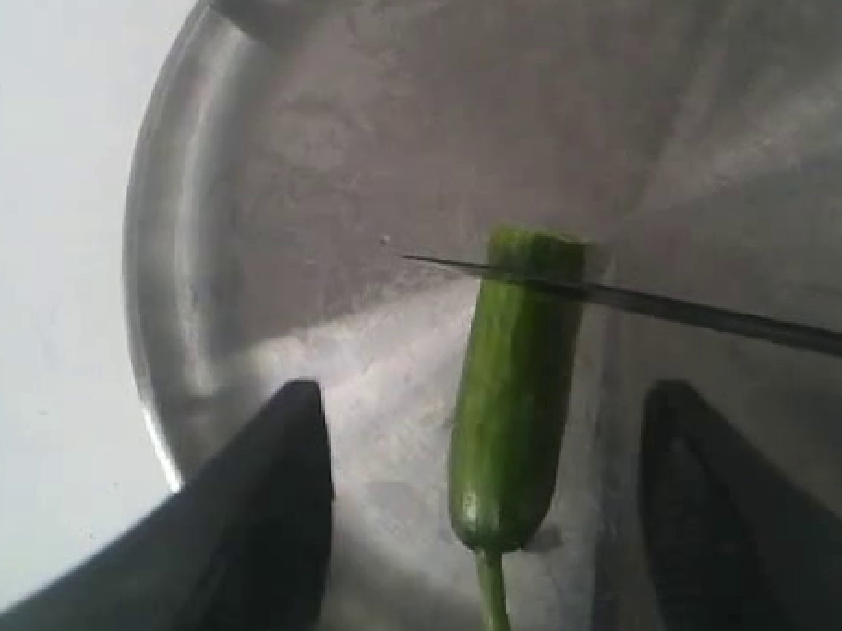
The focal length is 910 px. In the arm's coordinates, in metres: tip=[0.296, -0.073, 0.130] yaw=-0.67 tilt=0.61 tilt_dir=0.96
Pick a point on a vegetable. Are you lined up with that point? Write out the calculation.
Vegetable: at (514, 392)
Spot straight below the gripper: (496, 444)
Offset right in the picture ≈ 0.004 m
Offset up in the picture ≈ 0.012 m
Picture right, in the arm's axes = (cos(yaw), sin(yaw)) = (cos(-0.67), sin(-0.67)) = (0.784, -0.621)
Picture up, in the arm's axes = (-sin(yaw), cos(yaw)) = (0.621, 0.784)
Move = offset right × picture right + offset up × picture up = 0.004 × (0.784, -0.621) + 0.012 × (0.621, 0.784) = (0.011, 0.007) m
Target = tip + move = (0.296, -0.073) + (0.011, 0.007) = (0.307, -0.066) m
Length of the move = √(0.011² + 0.007²) = 0.013 m
Lined up (within 0.02 m)? 0.013 < 0.02, so yes
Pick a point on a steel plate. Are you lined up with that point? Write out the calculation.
Steel plate: at (438, 41)
Spot straight below the gripper: (496, 444)
Offset right in the picture ≈ -0.016 m
Offset up in the picture ≈ 0.112 m
Picture right, in the arm's axes = (cos(yaw), sin(yaw)) = (cos(-0.67), sin(-0.67)) = (0.784, -0.621)
Picture up, in the arm's axes = (-sin(yaw), cos(yaw)) = (0.621, 0.784)
Move = offset right × picture right + offset up × picture up = -0.016 × (0.784, -0.621) + 0.112 × (0.621, 0.784) = (0.057, 0.098) m
Target = tip + move = (0.296, -0.073) + (0.057, 0.098) = (0.353, 0.025) m
Length of the move = √(0.057² + 0.098²) = 0.113 m
Lined up (within 0.02 m)? 0.113 ≥ 0.02, so no
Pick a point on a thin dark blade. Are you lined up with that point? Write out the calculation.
Thin dark blade: at (717, 320)
Spot straight below the gripper: (496, 444)
Offset right in the picture ≈ 0.057 m
Offset up in the picture ≈ 0.031 m
Picture right, in the arm's axes = (cos(yaw), sin(yaw)) = (cos(-0.67), sin(-0.67)) = (0.784, -0.621)
Picture up, in the arm's axes = (-sin(yaw), cos(yaw)) = (0.621, 0.784)
Move = offset right × picture right + offset up × picture up = 0.057 × (0.784, -0.621) + 0.031 × (0.621, 0.784) = (0.064, -0.011) m
Target = tip + move = (0.296, -0.073) + (0.064, -0.011) = (0.360, -0.084) m
Length of the move = √(0.064² + (-0.011)²) = 0.065 m
Lined up (within 0.02 m)? 0.065 ≥ 0.02, so no
